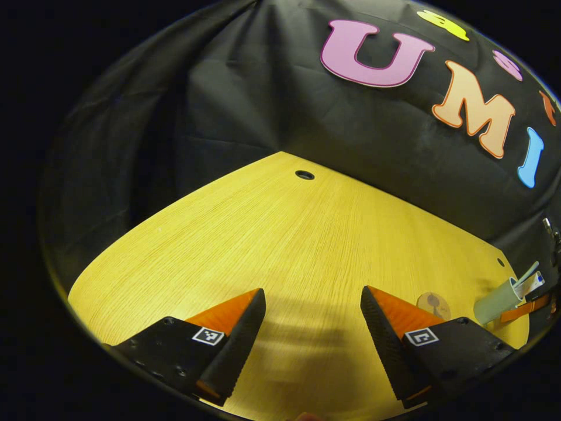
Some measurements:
Along the camera's viewing axis, the point at (446, 126) is 13.0 inches out.
The depth of the point at (436, 106) is 12.3 inches.
Between the point at (371, 225) and the point at (320, 205), the distance is 4.7 inches.
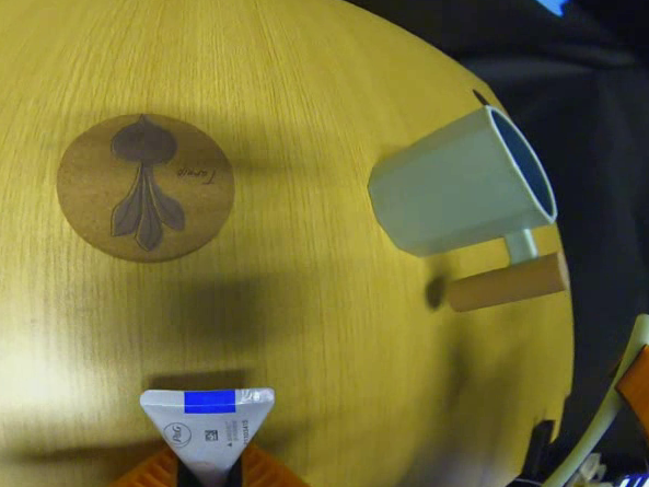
Along the camera's viewing axis, the point at (22, 455) is 3.0 inches out.
The depth of the point at (301, 265) is 7.4 inches.
Between the point at (22, 455) and the point at (95, 426), the distance is 1.6 inches.
